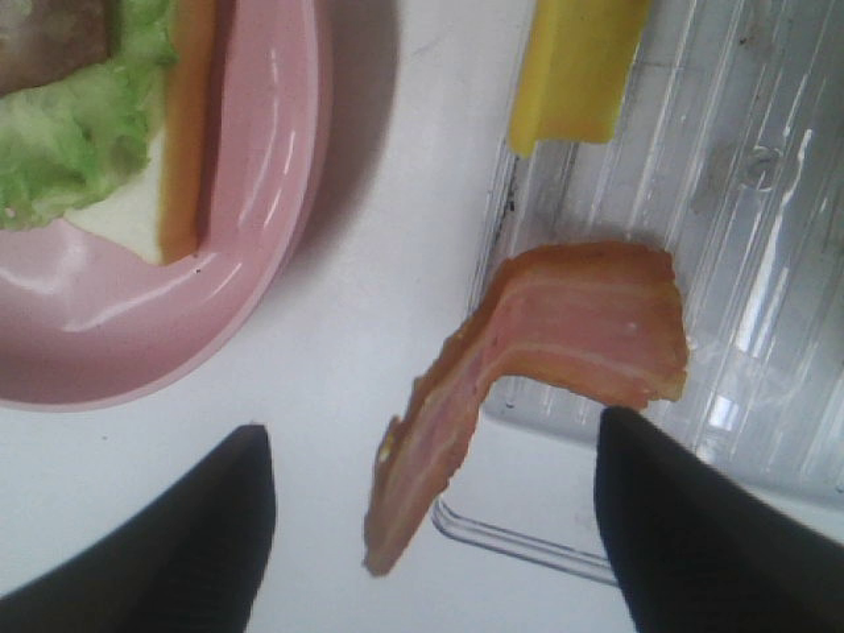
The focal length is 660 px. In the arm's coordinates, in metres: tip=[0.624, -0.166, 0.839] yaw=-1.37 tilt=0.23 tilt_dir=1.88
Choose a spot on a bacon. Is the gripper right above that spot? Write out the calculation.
Bacon: pixel (584, 317)
Spot straight below the gripper: (430, 441)
Error right in the image ≈ 0.031 m
Error up in the image ≈ -0.003 m
Image right, in the arm's axes = (cos(yaw), sin(yaw)) = (cos(-1.37), sin(-1.37)) = (0.199, -0.980)
Image up, in the arm's axes = (-sin(yaw), cos(yaw)) = (0.980, 0.199)
Move = error right * image right + error up * image up = 0.031 * (0.199, -0.980) + (-0.003) * (0.980, 0.199) = (0.003, -0.031) m
Goal = tip + move = (0.624, -0.166) + (0.003, -0.031) = (0.627, -0.197) m
Length of the move = sqrt(0.003^2 + (-0.031)^2) = 0.031 m
Lined up (within 0.02 m)? 0.031 >= 0.02, so no
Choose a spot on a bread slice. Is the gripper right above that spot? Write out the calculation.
Bread slice: pixel (148, 216)
Spot straight below the gripper: (430, 441)
Error right in the image ≈ -0.096 m
Error up in the image ≈ 0.022 m
Image right, in the arm's axes = (cos(yaw), sin(yaw)) = (cos(-1.37), sin(-1.37)) = (0.199, -0.980)
Image up, in the arm's axes = (-sin(yaw), cos(yaw)) = (0.980, 0.199)
Move = error right * image right + error up * image up = -0.096 * (0.199, -0.980) + 0.022 * (0.980, 0.199) = (0.002, 0.098) m
Goal = tip + move = (0.624, -0.166) + (0.002, 0.098) = (0.626, -0.068) m
Length of the move = sqrt(0.002^2 + 0.098^2) = 0.098 m
Lined up (within 0.02 m)? 0.098 >= 0.02, so no
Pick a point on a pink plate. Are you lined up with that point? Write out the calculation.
Pink plate: pixel (100, 329)
Spot straight below the gripper: (430, 441)
Error right in the image ≈ -0.128 m
Error up in the image ≈ -0.024 m (measured in the arm's xy plane; from this camera angle, the point appears above the landing spot)
Image right, in the arm's axes = (cos(yaw), sin(yaw)) = (cos(-1.37), sin(-1.37)) = (0.199, -0.980)
Image up, in the arm's axes = (-sin(yaw), cos(yaw)) = (0.980, 0.199)
Move = error right * image right + error up * image up = -0.128 * (0.199, -0.980) + (-0.024) * (0.980, 0.199) = (-0.049, 0.121) m
Goal = tip + move = (0.624, -0.166) + (-0.049, 0.121) = (0.575, -0.045) m
Length of the move = sqrt((-0.049)^2 + 0.121^2) = 0.131 m
Lined up (within 0.02 m)? 0.131 >= 0.02, so no
